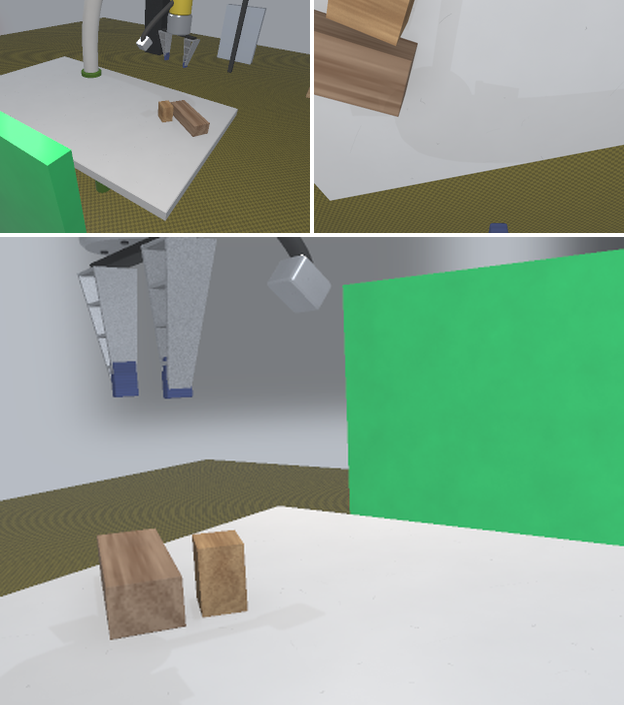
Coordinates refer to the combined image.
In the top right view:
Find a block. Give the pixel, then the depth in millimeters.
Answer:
(373,3), 167 millimeters

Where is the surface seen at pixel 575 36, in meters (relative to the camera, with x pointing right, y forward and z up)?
(0.090, 0.240, 0.067)

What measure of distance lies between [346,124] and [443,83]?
0.379ft

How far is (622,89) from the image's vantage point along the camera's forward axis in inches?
10.66

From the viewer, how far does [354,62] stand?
0.20 m

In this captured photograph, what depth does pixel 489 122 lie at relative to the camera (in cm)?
28.8

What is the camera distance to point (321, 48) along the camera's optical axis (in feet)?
0.65

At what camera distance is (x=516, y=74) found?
0.26 metres

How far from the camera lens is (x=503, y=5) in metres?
0.22

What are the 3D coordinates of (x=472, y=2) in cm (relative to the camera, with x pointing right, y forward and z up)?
(0.2, 22.1, 8.9)

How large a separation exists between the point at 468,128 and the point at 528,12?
0.412 ft

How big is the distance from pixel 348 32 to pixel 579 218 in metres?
1.77

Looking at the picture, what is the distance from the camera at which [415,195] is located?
149.2 centimetres

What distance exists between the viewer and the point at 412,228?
168.0cm

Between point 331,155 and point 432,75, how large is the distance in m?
0.16
